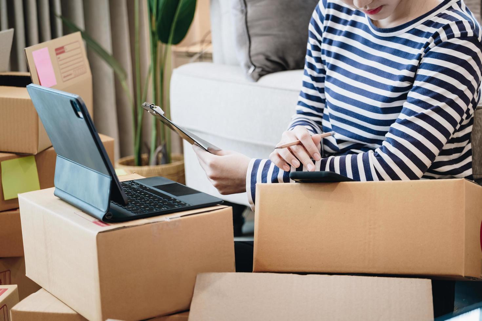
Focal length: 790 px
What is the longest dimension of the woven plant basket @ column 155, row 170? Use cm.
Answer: It's about 24.9 cm long.
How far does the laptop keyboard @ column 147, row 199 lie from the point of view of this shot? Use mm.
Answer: Maybe 1414 mm.
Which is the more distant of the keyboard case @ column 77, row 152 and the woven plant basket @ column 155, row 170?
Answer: the woven plant basket
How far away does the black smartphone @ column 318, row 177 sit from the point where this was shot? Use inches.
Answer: Approximately 55.1 in.
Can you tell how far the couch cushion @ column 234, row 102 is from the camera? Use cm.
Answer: That's 232.3 cm.
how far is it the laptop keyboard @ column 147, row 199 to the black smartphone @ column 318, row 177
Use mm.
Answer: It's about 306 mm.
